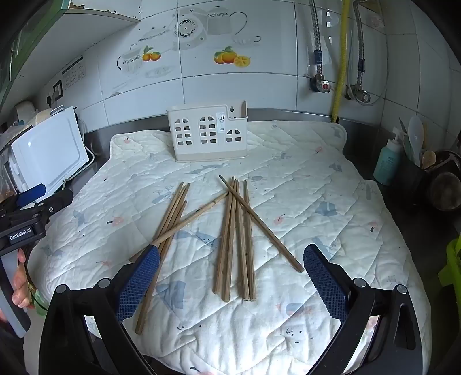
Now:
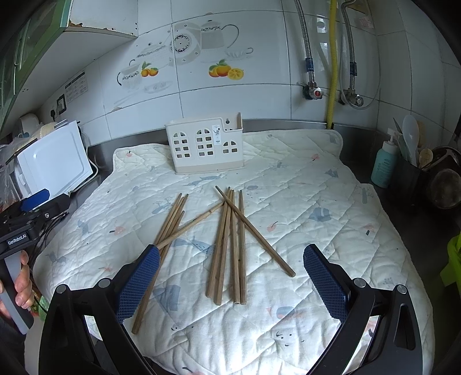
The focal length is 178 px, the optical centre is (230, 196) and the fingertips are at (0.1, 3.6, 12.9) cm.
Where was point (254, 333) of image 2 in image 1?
[264, 330]
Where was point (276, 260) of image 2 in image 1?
[284, 254]
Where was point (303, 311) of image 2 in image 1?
[312, 307]
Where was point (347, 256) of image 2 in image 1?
[353, 252]
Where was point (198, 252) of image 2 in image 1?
[203, 245]
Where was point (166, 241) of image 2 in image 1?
[168, 233]
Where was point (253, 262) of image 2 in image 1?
[260, 257]
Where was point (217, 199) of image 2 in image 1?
[221, 189]
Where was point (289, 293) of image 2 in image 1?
[298, 289]
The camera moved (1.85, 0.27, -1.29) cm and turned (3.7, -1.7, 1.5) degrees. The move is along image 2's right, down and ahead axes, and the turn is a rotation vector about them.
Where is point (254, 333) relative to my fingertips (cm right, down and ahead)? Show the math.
Match in image 1: (264, 330)
Lens distortion: too large to triangulate
Estimated depth ≈ 14.9 cm
Right of the camera ≈ 2.6 cm
Down from the camera ≈ 14.8 cm
Offset = (right, down, depth) − fingertips = (2.6, 14.8, 14.9) − (0.1, 3.6, 12.9) = (2.5, 11.2, 2.0) cm
If I closed now, would that point be between the fingertips? no
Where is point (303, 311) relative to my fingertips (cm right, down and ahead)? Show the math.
Match in image 1: (312, 307)
Lens distortion: too large to triangulate
Estimated depth ≈ 16.1 cm
Right of the camera ≈ 8.4 cm
Down from the camera ≈ 13.2 cm
Offset = (right, down, depth) − fingertips = (8.4, 13.2, 16.1) − (0.1, 3.6, 12.9) = (8.3, 9.6, 3.2) cm
If I closed now, would that point be between the fingertips? no
